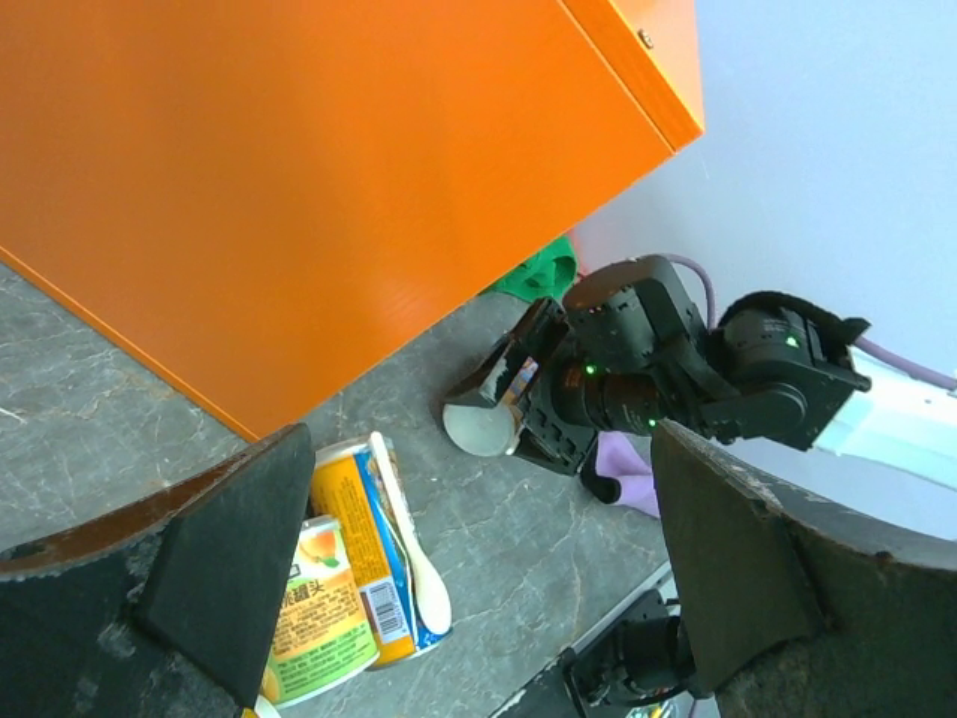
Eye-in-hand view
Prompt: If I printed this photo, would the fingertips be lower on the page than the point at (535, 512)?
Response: no

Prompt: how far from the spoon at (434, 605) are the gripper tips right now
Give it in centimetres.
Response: 25.8

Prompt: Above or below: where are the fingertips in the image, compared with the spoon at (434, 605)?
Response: above

